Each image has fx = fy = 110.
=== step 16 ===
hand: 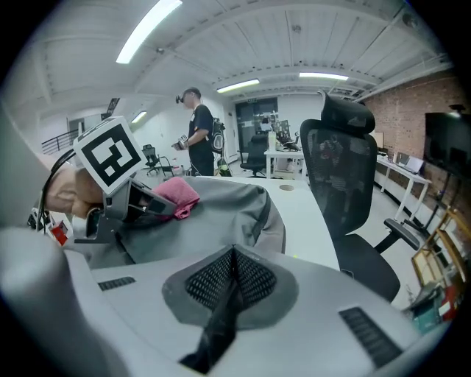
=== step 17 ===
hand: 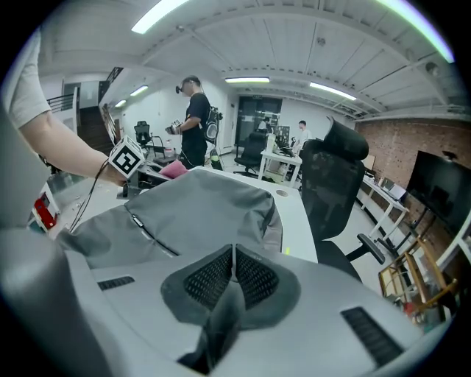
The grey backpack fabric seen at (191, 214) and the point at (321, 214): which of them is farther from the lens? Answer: The point at (321, 214)
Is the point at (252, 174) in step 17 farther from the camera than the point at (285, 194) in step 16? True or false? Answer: True
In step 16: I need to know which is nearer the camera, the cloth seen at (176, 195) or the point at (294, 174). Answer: The cloth seen at (176, 195)
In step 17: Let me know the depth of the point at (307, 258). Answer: 0.210 m
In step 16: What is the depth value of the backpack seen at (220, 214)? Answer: 0.217 m
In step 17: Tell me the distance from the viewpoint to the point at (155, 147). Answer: 2.738 m
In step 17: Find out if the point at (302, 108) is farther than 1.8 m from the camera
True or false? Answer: True
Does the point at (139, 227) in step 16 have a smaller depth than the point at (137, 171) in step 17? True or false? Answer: True
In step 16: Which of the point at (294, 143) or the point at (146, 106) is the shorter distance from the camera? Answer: The point at (294, 143)
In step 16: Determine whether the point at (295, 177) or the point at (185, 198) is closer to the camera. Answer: The point at (185, 198)
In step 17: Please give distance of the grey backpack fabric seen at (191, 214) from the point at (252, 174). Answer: 2.345 m
